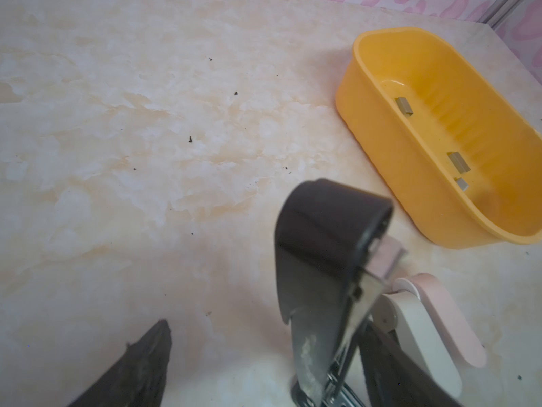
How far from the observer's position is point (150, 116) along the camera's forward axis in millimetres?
222

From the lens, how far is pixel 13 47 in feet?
0.704

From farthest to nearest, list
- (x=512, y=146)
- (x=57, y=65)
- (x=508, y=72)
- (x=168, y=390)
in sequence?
(x=508, y=72) → (x=512, y=146) → (x=57, y=65) → (x=168, y=390)

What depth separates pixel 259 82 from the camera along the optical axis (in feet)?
0.917

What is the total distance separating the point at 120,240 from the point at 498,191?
1.342ft

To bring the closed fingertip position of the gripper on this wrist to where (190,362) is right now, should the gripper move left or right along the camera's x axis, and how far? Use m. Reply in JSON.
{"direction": "left", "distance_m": 0.051}

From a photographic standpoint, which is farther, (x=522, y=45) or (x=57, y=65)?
(x=522, y=45)

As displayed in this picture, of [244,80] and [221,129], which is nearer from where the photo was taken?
[221,129]

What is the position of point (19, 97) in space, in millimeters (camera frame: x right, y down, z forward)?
(-227, -89, 196)

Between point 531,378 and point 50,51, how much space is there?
21.38 inches

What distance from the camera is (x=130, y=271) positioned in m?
0.165

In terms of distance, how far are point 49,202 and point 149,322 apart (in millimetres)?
117

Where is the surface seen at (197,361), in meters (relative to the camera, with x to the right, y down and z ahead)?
(-0.051, 0.101, 0.155)

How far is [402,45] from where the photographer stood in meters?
0.295

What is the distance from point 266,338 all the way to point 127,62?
291mm

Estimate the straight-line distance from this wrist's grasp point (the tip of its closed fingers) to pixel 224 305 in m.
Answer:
0.087

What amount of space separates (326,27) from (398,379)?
433mm

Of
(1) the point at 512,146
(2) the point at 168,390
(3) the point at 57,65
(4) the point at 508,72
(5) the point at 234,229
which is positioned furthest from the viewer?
(4) the point at 508,72

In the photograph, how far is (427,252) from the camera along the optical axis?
23.9cm

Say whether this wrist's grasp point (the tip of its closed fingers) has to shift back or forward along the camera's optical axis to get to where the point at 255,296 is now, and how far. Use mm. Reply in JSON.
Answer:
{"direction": "forward", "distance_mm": 86}

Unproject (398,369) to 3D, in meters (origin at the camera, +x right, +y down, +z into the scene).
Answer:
(0.038, 0.046, 0.069)

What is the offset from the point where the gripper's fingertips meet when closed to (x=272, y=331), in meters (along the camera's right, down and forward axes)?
(0.005, 0.040, 0.079)

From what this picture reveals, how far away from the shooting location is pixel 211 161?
0.718 ft

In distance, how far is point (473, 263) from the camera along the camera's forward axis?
249 mm

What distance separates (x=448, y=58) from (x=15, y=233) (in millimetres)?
470

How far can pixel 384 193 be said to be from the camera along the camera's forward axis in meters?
0.257

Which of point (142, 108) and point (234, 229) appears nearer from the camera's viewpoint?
point (234, 229)
